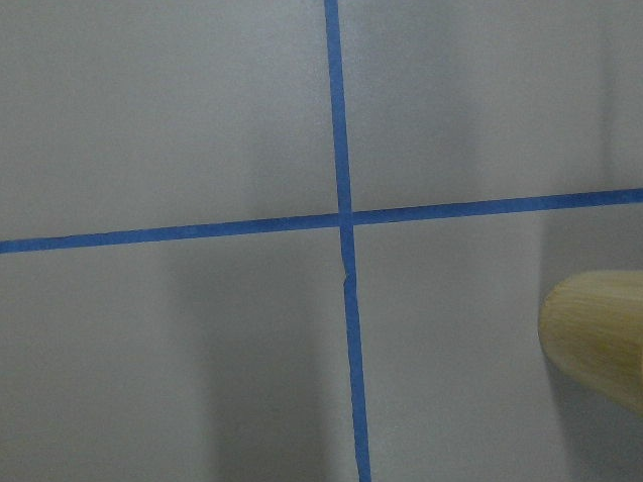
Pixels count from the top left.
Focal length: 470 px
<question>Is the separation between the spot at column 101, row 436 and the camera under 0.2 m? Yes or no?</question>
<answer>no</answer>
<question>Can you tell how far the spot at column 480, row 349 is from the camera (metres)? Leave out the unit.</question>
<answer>0.340</answer>
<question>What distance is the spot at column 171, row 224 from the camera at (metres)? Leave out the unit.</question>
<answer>0.363</answer>
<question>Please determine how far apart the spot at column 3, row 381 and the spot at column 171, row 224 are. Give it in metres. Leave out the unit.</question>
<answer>0.187</answer>
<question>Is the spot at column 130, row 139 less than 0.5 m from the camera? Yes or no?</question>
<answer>yes</answer>
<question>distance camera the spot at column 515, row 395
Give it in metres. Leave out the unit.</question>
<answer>0.337</answer>
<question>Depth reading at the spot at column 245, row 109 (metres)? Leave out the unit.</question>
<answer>0.360</answer>
